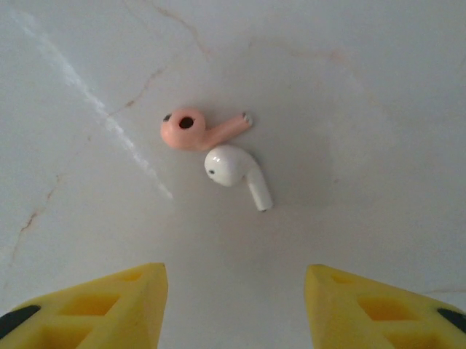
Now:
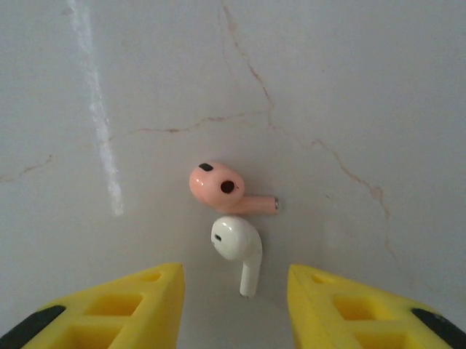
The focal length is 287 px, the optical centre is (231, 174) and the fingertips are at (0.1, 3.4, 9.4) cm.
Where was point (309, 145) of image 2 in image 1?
[248, 48]
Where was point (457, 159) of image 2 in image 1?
out of view
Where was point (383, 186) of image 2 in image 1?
[336, 46]
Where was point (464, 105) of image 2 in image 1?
out of view
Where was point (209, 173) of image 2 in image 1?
[169, 120]
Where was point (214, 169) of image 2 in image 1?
[172, 115]
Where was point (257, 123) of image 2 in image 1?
[192, 56]
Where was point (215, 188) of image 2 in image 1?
[175, 129]
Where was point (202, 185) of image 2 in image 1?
[168, 133]
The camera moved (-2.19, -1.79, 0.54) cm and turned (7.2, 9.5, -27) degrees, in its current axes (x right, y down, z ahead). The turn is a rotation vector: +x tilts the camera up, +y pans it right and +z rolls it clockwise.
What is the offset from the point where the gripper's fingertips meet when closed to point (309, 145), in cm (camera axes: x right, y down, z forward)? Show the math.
In image 1: (248, 48)
Lens distortion: small
Corrected for the turn = (248, 48) rotated by (-7.2, -9.5, 27) degrees = (247, 98)
Shift in x = 247 - 309 = -62 px
Pixels from centre = 247 - 231 = 16 px
Depth = (focal length * move right - pixels from centre * move ahead) / shift = (287 * (-2.19) - 16 * 0.54) / (-62) = (-628.53 - 8.64) / (-62) = -637.17 / (-62) = 10.3 cm
Right of the camera = (x - centre x) * depth / focal length = (309 - 231) * 10.3 / 287 = 2.8 cm
Down from the camera = (y - centre y) * depth / focal length = (145 - 174) * 10.3 / 287 = -1.0 cm
Offset = (right, down, depth) - fingertips = (2.8, -1.0, 10.3) - (0.1, 3.4, 9.4) = (2.7, -4.4, 0.9) cm
Between the fingers? no
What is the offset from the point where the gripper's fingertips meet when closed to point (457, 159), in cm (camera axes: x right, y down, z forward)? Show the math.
In image 1: out of view, so can't triangulate
Estimated depth ~ 9.8 cm
Right of the camera = (x - centre x) * depth / focal length = (457 - 231) * 9.8 / 287 = 7.7 cm
Down from the camera = (y - centre y) * depth / focal length = (159 - 174) * 9.8 / 287 = -0.5 cm
Offset = (right, down, depth) - fingertips = (7.7, -0.5, 9.8) - (0.1, 3.4, 9.4) = (7.6, -3.9, 0.4) cm
Between the fingers? no
